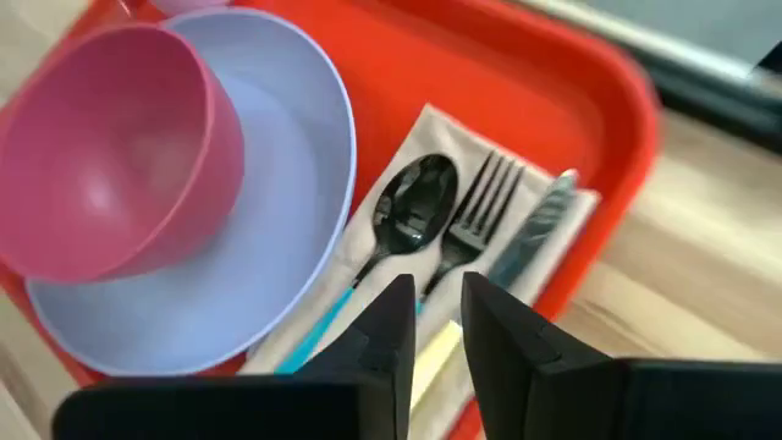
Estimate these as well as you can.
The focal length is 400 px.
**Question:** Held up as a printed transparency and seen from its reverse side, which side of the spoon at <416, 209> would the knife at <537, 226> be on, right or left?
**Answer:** left

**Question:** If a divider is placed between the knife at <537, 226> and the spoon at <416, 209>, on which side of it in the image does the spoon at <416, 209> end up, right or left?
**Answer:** left

